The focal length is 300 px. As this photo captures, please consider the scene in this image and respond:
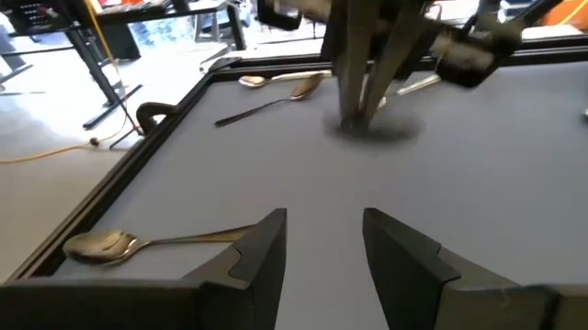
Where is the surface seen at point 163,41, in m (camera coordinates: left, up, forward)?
(1.472, 1.401, 3.271)

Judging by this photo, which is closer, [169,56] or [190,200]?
[190,200]

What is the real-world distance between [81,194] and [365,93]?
6.855 ft

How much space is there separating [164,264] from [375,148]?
0.911 ft

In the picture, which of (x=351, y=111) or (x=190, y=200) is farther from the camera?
(x=190, y=200)

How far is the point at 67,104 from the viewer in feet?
9.26

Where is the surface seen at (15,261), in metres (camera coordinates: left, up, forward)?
(1.391, -0.465, 1.456)

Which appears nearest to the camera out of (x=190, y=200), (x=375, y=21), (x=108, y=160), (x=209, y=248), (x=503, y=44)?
(x=375, y=21)

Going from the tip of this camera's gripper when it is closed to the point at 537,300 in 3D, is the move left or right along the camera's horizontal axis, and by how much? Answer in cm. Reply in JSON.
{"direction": "right", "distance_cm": 2.1}

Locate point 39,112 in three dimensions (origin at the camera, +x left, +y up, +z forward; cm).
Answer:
(244.1, 52.7, 278.5)

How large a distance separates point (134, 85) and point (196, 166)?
118.93 inches

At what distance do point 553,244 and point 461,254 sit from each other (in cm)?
7.8

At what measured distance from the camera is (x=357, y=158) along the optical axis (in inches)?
14.84

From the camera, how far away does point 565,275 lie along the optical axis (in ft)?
0.77

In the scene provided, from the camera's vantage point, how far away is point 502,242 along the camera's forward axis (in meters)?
0.26

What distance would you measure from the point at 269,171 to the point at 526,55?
470mm

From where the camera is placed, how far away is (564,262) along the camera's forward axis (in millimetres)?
243

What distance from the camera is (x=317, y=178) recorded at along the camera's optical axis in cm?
36.0

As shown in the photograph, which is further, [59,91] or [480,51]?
[59,91]

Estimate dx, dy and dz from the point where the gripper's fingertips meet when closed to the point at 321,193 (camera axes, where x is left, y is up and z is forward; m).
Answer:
(-0.018, -0.011, 0.230)

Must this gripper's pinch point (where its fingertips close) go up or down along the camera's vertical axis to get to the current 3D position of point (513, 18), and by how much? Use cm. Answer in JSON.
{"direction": "up", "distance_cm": 11.4}

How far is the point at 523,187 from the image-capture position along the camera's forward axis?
306 mm

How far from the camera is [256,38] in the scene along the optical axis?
255.4cm

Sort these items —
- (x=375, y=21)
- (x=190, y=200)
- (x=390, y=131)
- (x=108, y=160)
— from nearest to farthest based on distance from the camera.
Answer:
1. (x=375, y=21)
2. (x=190, y=200)
3. (x=390, y=131)
4. (x=108, y=160)

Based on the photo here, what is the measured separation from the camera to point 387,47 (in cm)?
17.8

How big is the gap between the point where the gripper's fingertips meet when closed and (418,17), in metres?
0.15

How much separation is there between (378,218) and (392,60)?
12.0 centimetres
